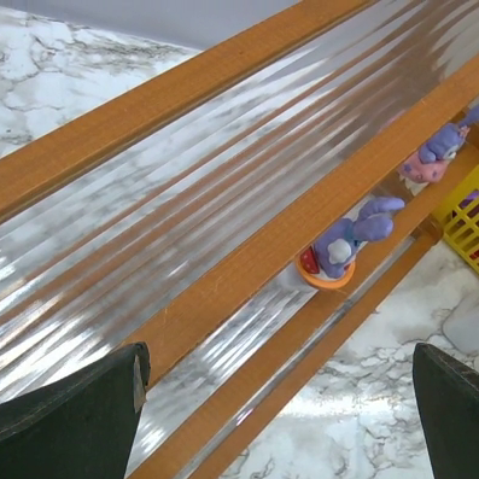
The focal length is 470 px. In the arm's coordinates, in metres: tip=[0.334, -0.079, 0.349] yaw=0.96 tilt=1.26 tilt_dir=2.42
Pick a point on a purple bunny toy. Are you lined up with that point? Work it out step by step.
Purple bunny toy: at (337, 246)
Going straight down, the gripper lands at: (199, 417)
Error right in the image: about 0.067 m
Error up in the image: about 0.097 m
Image right, in the arm's axes = (cos(yaw), sin(yaw)) = (cos(0.96), sin(0.96)) = (0.574, 0.819)
Image up, in the arm's axes = (-sin(yaw), cos(yaw)) = (-0.819, 0.574)
Move = error right * image right + error up * image up = 0.067 * (0.574, 0.819) + 0.097 * (-0.819, 0.574) = (-0.041, 0.111) m
New position = tip + move = (0.334, -0.079) + (-0.041, 0.111) = (0.293, 0.032) m
Distance to move = sqrt((-0.041)^2 + 0.111^2) = 0.118 m
Lined up (within 0.02 m)? 0.118 >= 0.02, so no
